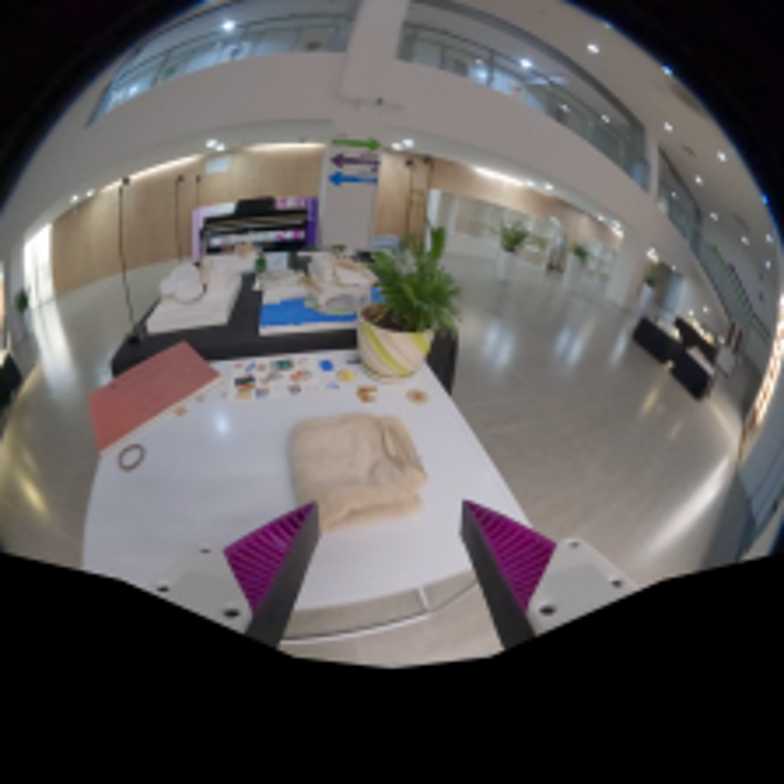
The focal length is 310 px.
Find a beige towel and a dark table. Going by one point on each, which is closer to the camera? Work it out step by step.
Beige towel: at (355, 470), depth ≈ 47.3 cm
Dark table: at (218, 344), depth ≈ 81.9 cm
Comparison: 47.3 < 81.9
Answer: beige towel
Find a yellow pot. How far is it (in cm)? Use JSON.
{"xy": [404, 323], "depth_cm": 69.5}
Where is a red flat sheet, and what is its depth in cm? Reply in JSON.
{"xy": [148, 400], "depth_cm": 54.2}
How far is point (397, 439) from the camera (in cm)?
52.6
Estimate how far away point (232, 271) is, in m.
1.109
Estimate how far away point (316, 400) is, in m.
0.649
